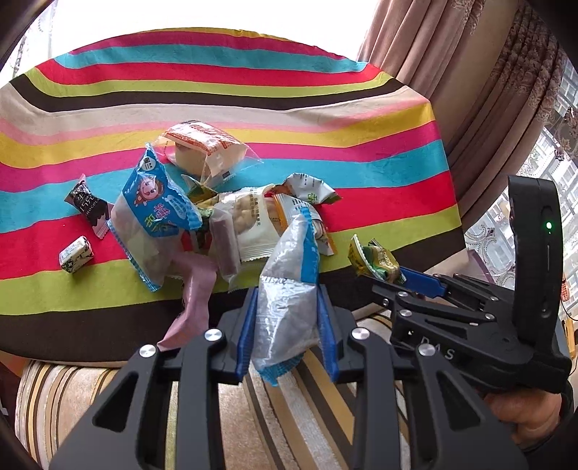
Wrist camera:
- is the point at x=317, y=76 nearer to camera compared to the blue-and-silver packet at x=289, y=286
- No
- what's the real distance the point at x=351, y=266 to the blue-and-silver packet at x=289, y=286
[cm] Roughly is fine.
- 14cm
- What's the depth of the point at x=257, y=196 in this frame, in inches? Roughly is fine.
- 7in
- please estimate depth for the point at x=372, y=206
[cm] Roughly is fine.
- 30cm
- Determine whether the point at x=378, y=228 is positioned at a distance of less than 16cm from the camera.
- No
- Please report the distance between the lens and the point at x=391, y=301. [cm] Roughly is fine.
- 13cm
